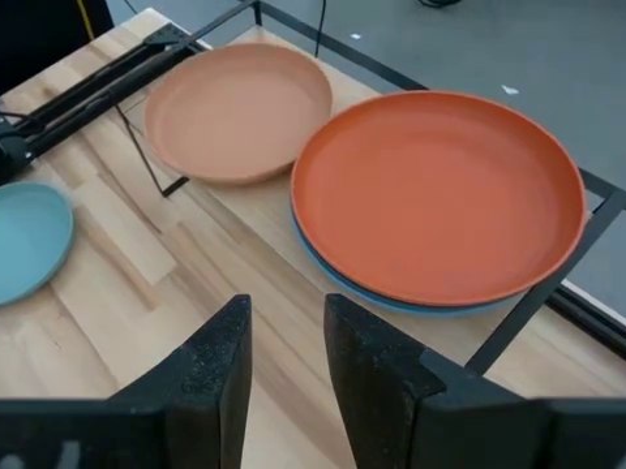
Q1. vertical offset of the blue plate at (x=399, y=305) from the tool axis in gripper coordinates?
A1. 3.3 inches down

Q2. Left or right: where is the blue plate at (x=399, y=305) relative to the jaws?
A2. right

